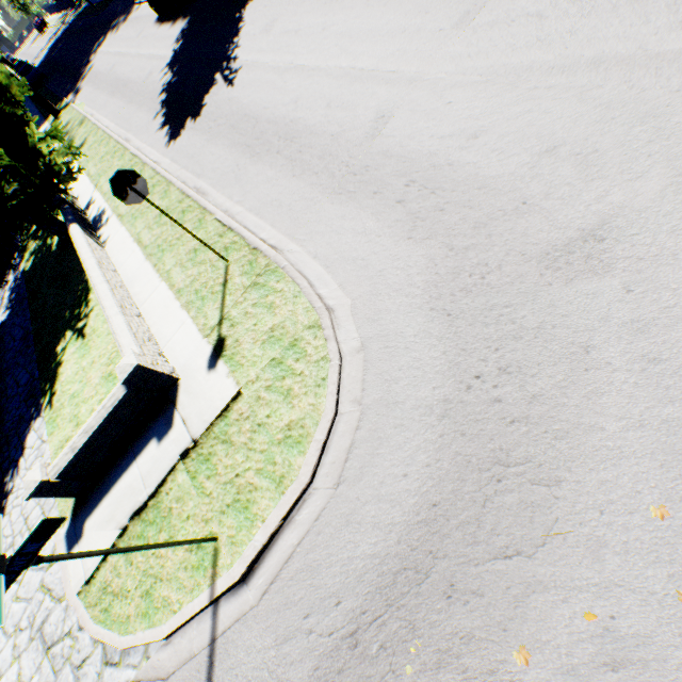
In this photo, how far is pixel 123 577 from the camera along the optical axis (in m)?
5.16

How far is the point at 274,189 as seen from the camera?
7.41 meters

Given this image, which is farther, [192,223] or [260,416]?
[192,223]

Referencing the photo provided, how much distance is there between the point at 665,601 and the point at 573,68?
638 centimetres

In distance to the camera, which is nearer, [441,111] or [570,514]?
[570,514]

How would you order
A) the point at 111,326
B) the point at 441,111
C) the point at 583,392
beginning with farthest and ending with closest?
the point at 111,326, the point at 441,111, the point at 583,392

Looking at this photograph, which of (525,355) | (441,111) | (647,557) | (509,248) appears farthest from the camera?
(441,111)

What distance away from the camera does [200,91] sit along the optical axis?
11.9m

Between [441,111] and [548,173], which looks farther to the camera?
[441,111]

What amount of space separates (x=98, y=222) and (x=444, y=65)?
37.4 feet

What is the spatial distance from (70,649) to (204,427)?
3776 mm

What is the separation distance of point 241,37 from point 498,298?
45.7ft

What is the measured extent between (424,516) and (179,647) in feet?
12.1

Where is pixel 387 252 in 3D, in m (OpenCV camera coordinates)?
(0.71, -1.36, 5.23)

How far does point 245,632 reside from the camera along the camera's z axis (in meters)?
4.08

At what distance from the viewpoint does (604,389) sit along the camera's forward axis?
10.9ft

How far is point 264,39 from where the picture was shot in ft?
35.7

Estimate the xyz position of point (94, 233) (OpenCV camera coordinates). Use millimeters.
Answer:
(-7879, -3420, 10891)

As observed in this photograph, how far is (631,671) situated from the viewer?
2.58 m

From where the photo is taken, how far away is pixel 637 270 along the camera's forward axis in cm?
356

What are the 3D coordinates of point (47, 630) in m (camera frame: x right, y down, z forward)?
(-4.76, 4.69, 5.53)

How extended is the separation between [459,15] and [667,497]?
8.52 metres

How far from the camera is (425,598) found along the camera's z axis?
3354mm
